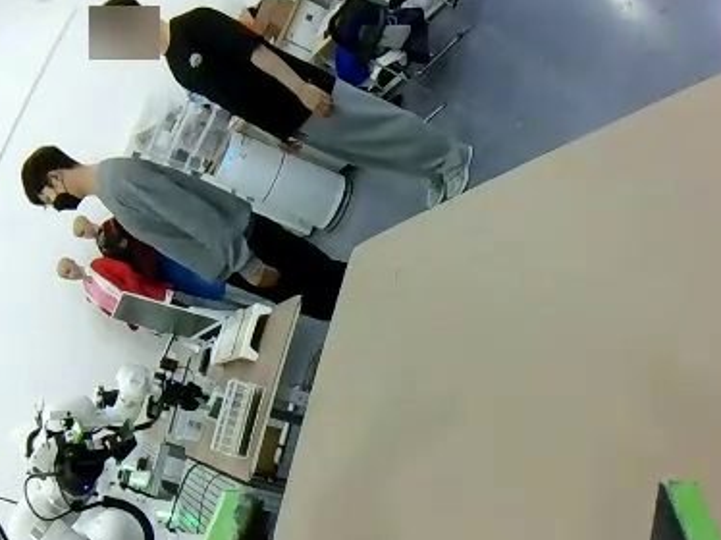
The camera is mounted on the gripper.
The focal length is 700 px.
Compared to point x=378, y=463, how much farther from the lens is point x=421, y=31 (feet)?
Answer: 10 ft.
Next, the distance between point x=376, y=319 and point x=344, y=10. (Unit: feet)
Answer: 11 ft.
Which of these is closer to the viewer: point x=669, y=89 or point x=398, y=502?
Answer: Point x=398, y=502.
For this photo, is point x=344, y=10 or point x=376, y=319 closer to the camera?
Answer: Point x=376, y=319.
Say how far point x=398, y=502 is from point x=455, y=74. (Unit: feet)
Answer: 10 ft.
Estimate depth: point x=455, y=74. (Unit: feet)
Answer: 12 ft.
